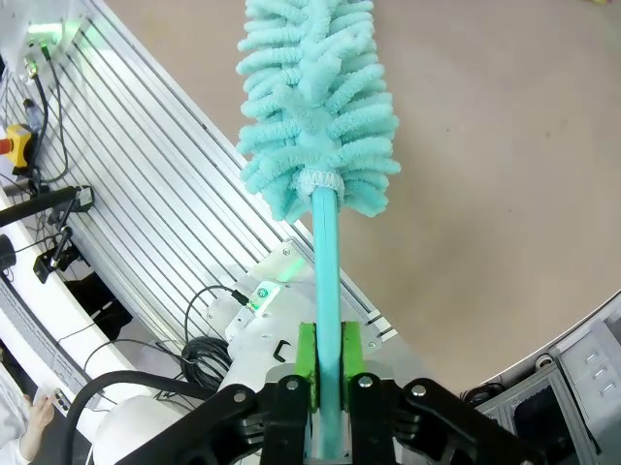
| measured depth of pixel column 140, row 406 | 0.283 m. |
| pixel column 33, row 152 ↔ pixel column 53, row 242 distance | 0.234 m. |
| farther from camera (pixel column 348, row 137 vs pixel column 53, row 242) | Pixel column 53, row 242. |
